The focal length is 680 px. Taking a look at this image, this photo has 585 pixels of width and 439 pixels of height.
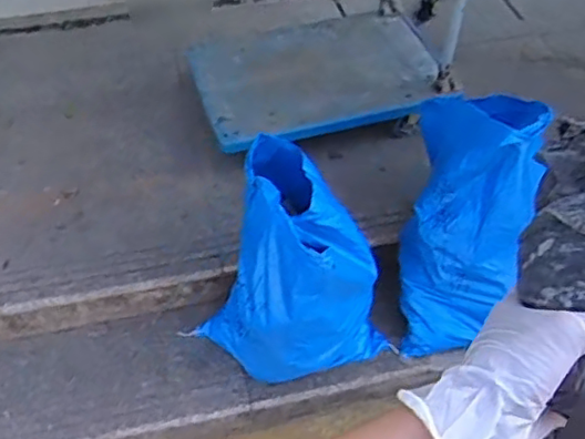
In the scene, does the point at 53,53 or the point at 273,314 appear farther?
the point at 53,53

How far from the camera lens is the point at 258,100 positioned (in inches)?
77.41

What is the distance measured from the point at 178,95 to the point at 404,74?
0.703m

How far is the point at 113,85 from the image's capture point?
2.172 metres

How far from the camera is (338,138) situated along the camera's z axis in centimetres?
196.8

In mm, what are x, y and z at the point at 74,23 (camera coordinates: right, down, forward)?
(-774, -695, 2420)

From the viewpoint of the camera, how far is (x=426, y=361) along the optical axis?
1.678 meters

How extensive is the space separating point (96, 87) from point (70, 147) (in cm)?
27.9

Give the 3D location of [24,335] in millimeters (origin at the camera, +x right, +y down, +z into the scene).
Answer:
(-673, 291, 1711)

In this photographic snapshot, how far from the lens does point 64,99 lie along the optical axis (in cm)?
213.6

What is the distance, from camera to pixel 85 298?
164.0 centimetres

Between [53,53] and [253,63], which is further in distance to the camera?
[53,53]

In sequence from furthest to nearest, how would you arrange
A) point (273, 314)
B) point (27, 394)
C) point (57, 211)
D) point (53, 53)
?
1. point (53, 53)
2. point (57, 211)
3. point (27, 394)
4. point (273, 314)

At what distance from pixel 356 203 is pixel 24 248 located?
0.868 m

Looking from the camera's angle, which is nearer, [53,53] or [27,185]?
[27,185]

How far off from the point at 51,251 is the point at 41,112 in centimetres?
57.7

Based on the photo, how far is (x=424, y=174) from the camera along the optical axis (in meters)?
1.884

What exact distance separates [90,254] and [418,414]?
1.510 metres

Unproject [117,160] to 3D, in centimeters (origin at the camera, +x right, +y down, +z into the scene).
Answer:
(-50.6, -17.2, 197.6)

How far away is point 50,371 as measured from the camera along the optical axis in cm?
165.8

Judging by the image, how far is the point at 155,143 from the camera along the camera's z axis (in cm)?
201.9

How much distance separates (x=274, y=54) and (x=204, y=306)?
796 millimetres

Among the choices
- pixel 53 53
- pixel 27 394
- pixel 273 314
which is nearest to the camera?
pixel 273 314
